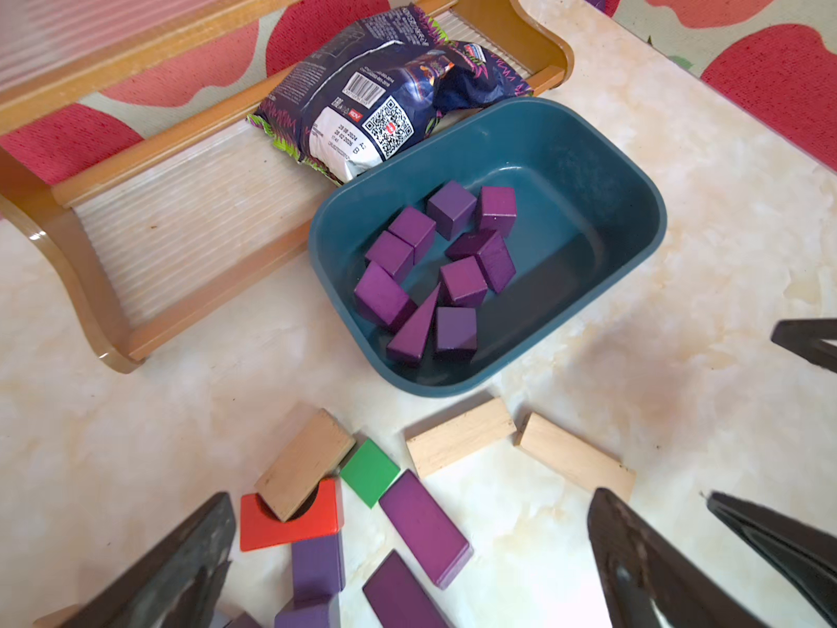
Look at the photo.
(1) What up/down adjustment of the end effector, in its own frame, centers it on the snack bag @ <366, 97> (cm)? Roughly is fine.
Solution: 10 centimetres up.
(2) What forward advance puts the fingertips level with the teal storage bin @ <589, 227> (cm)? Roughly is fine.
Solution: 25 centimetres.
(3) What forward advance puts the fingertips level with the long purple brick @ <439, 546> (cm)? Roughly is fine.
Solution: 7 centimetres.
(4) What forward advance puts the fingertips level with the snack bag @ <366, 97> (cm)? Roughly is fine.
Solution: 25 centimetres.
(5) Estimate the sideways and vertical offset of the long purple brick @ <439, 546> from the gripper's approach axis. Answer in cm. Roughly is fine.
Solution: 2 centimetres to the right, 13 centimetres down.
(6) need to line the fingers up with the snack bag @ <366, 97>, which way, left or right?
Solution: Left.
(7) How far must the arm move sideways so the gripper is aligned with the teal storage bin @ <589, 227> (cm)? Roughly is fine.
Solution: 16 centimetres to the right.
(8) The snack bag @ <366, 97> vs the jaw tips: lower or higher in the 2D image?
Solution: Higher.
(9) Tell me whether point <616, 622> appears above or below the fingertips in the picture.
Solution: Below.
